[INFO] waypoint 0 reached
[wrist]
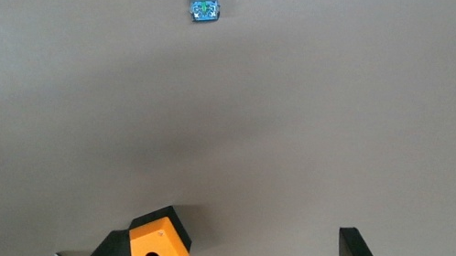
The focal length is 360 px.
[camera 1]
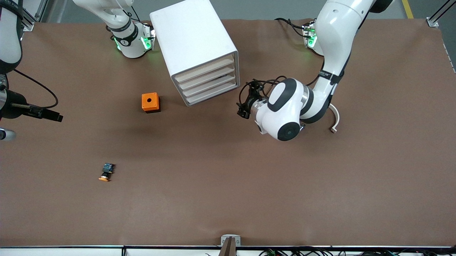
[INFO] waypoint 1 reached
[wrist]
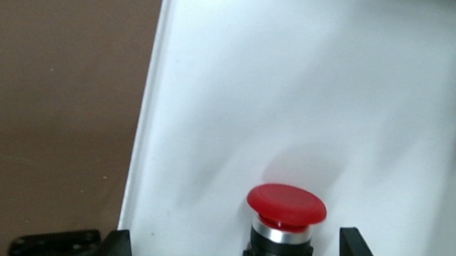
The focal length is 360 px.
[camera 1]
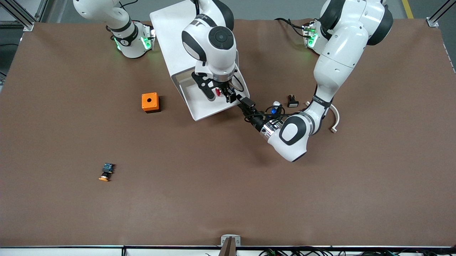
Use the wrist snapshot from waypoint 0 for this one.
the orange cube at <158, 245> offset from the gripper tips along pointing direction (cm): 32.2
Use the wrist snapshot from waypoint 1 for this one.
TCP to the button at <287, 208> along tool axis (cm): 6.5
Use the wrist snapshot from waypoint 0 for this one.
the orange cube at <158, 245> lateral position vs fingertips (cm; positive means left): 13.0
